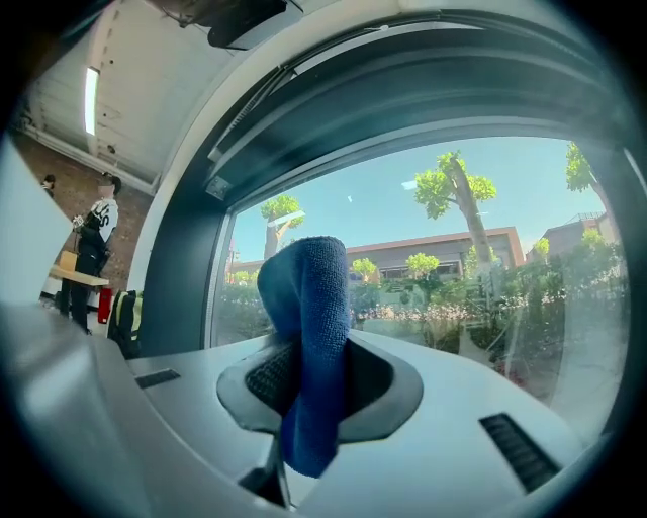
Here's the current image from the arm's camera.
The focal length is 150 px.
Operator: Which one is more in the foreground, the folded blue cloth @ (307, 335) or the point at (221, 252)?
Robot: The folded blue cloth @ (307, 335).
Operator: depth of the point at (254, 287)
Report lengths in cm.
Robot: 25.0 centimetres.
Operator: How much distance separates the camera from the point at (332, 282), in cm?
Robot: 8.7 centimetres.
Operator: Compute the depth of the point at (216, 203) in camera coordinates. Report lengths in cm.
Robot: 27.9 centimetres.
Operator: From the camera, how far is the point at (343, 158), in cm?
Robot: 18.3 centimetres.
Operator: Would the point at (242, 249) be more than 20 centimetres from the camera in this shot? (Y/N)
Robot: Y.
